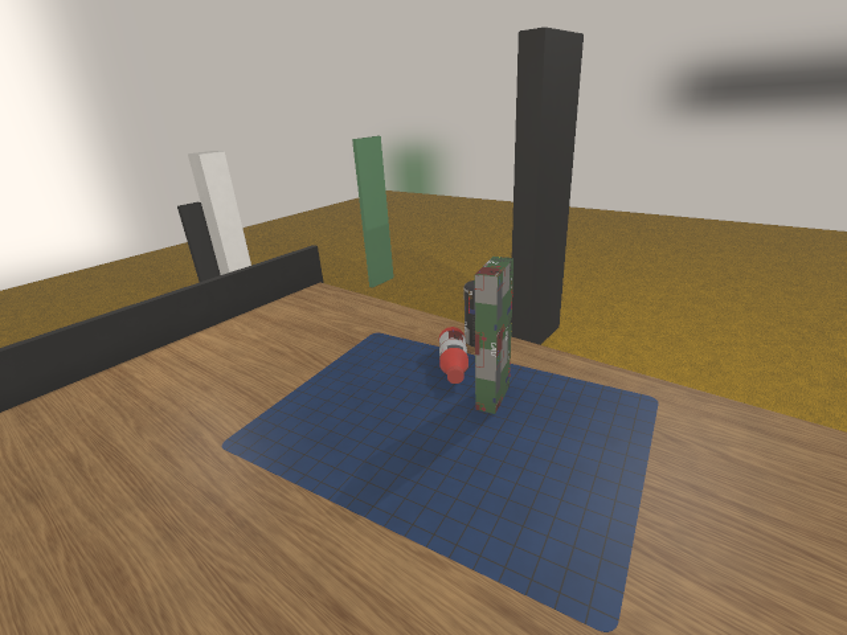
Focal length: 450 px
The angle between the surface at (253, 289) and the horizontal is 90 degrees.
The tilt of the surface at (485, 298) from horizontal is 90 degrees.
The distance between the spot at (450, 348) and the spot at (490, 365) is 146 mm.
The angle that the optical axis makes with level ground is 26 degrees.
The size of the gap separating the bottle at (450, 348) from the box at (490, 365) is 39 mm.
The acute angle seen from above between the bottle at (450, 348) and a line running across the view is 89 degrees.
